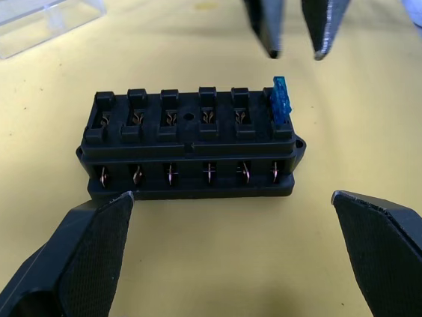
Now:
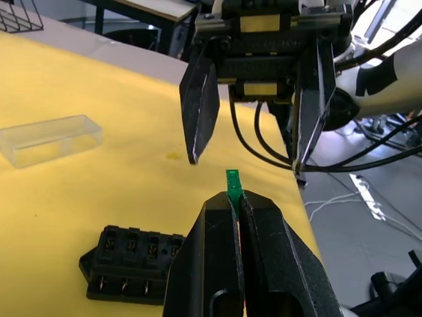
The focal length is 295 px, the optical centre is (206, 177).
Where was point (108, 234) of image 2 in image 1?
[100, 107]
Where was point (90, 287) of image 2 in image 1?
[92, 185]
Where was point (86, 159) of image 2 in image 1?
[88, 32]
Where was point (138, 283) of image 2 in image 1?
[158, 170]
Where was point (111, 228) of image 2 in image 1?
[100, 96]
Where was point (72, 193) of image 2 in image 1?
[70, 75]
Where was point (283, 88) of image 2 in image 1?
out of view
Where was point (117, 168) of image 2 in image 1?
[128, 36]
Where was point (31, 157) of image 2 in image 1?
[17, 43]
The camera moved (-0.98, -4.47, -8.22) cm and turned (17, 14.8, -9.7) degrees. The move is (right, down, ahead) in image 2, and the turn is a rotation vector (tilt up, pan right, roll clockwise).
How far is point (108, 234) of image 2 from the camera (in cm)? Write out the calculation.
Match in image 1: (100, 107)
Lens distortion: small
With the camera's turn undone = (100, 107) rotated by (-17, -14.8, 9.7) degrees = (17, 167)
Parallax in x = 17 - 108 = -91 px
Pixels from centre = 17 - 206 = -189 px
Depth = (focal length × move right - pixels from centre × move ahead) / parallax = (295 × (-0.98) - (-189) × (-8.22)) / (-91) = (-289.1 - 1553.58) / (-91) = -1842.68 / (-91) = 20.2 cm
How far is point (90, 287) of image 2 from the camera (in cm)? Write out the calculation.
Match in image 1: (92, 185)
Lens distortion: small
With the camera's turn undone = (92, 185) rotated by (-17, -14.8, 9.7) degrees = (-24, 253)
Parallax in x = -24 - 90 = -114 px
Pixels from centre = -24 - 206 = -230 px
Depth = (focal length × move right - pixels from centre × move ahead) / parallax = (295 × (-0.98) - (-230) × (-8.22)) / (-114) = (-289.1 - 1890.6) / (-114) = -2179.7 / (-114) = 19.1 cm
